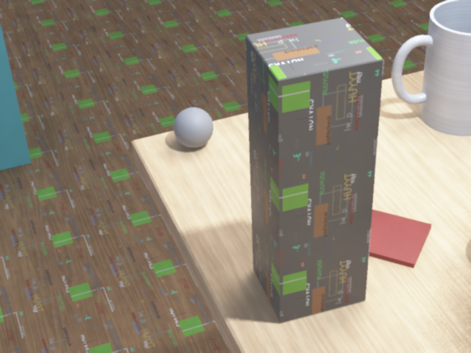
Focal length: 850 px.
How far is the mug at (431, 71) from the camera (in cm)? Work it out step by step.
Physical size ≈ 11.9 cm
Edges: (431, 9), (431, 128)
Size in the image = 128 - 9 = 119 px
Depth = focal length · physical size / size in the image = 850 · 11.9 / 119 = 85.0 cm
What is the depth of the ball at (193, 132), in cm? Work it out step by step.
Physical size ≈ 3.9 cm
Edges: (193, 107), (193, 147)
Size in the image = 147 - 107 = 40 px
Depth = focal length · physical size / size in the image = 850 · 3.9 / 40 = 82.9 cm
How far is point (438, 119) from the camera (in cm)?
85.2
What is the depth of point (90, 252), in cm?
185.4
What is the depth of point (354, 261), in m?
0.643
